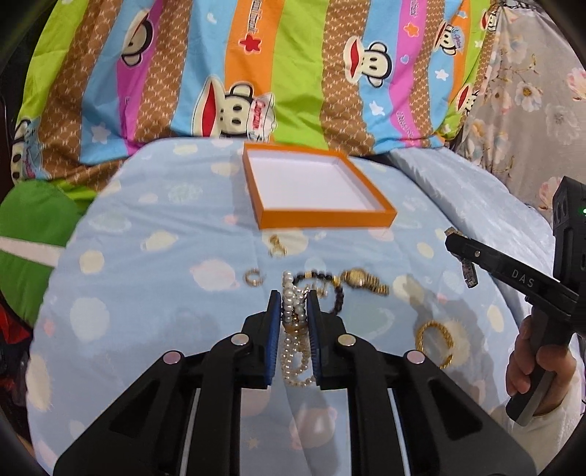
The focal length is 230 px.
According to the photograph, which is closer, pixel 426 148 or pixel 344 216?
pixel 344 216

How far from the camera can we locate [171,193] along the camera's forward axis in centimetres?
28.3

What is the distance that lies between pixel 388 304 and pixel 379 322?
0.029 m

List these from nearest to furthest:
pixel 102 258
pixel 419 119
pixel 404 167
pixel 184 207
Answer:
pixel 102 258 < pixel 184 207 < pixel 404 167 < pixel 419 119

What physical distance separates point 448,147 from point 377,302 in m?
1.127

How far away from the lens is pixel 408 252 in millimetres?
302

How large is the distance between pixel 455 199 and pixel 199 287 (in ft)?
1.840

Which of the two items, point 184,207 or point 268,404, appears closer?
point 268,404

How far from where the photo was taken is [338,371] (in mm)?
62

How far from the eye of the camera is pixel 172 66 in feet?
1.317

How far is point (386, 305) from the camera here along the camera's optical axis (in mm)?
226

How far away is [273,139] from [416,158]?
16.41 inches

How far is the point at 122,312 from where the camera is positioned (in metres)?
0.154

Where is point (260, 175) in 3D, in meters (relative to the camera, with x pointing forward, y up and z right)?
(0.358, 0.102, -0.053)

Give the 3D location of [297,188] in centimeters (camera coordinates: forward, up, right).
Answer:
(35.7, 8.0, 0.7)

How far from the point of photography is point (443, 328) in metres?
0.208

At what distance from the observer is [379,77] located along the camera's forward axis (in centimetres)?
58.4
